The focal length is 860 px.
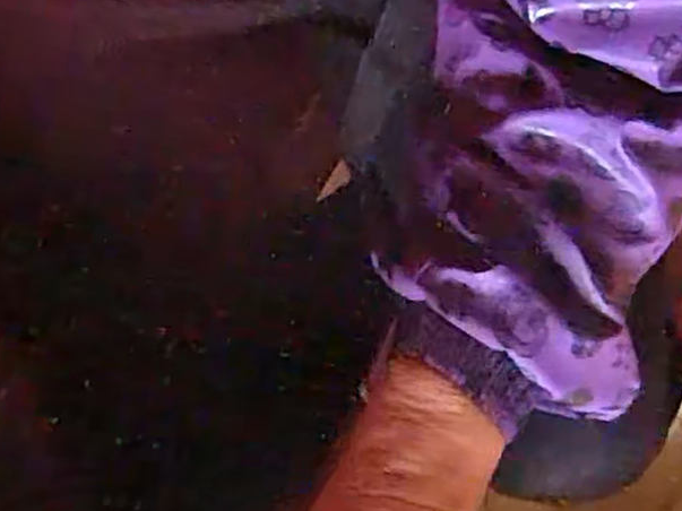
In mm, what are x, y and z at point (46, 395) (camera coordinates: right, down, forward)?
(-119, 58, 390)

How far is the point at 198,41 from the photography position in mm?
415

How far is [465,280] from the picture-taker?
28.0cm

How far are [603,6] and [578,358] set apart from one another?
0.397 feet

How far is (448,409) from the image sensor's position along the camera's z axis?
284 mm

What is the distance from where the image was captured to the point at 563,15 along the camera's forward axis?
0.286 meters

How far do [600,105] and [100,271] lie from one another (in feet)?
0.770

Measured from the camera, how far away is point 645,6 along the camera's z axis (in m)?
0.278

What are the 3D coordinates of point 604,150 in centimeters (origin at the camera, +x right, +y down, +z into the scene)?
(9.3, -3.7, 28.8)

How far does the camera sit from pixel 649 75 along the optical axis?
0.280 metres

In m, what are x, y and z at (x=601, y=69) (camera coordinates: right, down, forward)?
(0.091, -0.065, 0.287)

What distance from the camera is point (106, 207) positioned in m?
0.408

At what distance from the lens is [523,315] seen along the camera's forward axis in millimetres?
273

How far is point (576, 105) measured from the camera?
0.935 ft
